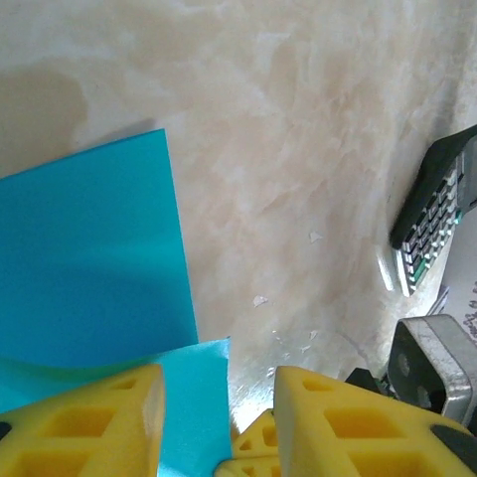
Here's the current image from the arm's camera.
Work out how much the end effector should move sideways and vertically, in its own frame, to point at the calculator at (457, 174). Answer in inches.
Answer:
Right by 8 inches, then down by 1 inch.
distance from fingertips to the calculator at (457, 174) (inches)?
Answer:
13 inches.
